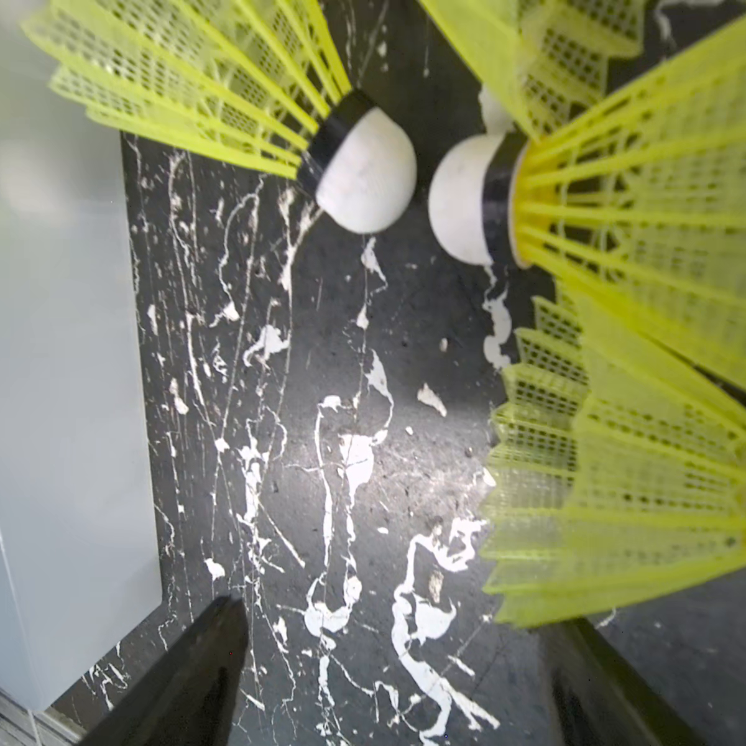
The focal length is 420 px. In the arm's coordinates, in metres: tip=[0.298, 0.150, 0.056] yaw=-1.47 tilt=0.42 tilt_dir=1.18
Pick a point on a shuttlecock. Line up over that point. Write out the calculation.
Shuttlecock: pixel (223, 79)
Where the gripper would land: (446, 505)
Error right in the picture ≈ -0.041 m
Error up in the picture ≈ 0.108 m
Picture right, in the arm's axes = (cos(yaw), sin(yaw)) = (cos(-1.47), sin(-1.47)) = (0.101, -0.995)
Picture up, in the arm's axes = (-sin(yaw), cos(yaw)) = (0.995, 0.101)
Move = error right × picture right + error up × picture up = -0.041 × (0.101, -0.995) + 0.108 × (0.995, 0.101) = (0.103, 0.052) m
New position = tip + move = (0.298, 0.150) + (0.103, 0.052) = (0.401, 0.202) m
Length of the move = √(0.103² + 0.052²) = 0.115 m
Already lined up (within 0.02 m)? 0.115 ≥ 0.02, so no
